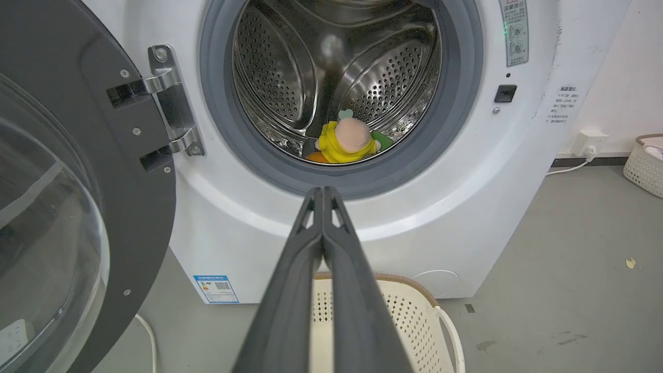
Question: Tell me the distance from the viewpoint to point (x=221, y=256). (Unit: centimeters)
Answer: 46.8 centimeters

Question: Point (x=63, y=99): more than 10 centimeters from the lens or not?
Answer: yes

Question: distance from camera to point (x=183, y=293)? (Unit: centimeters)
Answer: 62.0 centimeters

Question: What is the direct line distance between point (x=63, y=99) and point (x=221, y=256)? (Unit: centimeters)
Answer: 33.6 centimeters

